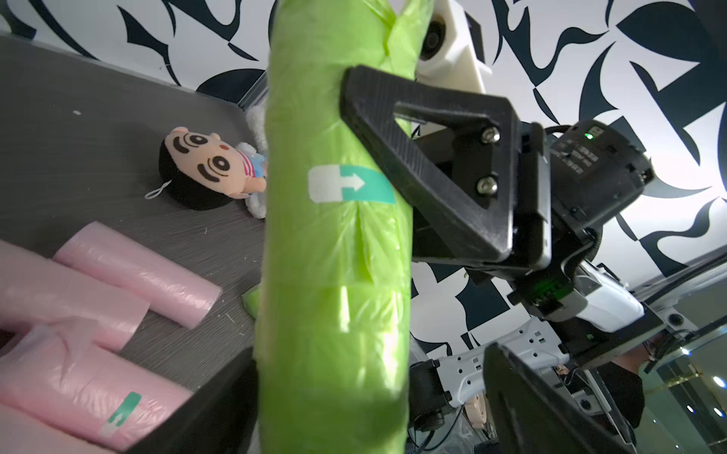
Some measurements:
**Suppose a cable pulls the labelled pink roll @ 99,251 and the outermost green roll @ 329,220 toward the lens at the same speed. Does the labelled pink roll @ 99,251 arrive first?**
no

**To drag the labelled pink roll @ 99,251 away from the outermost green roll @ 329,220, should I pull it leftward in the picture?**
yes

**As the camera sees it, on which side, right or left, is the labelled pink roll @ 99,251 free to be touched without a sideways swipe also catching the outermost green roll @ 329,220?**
left

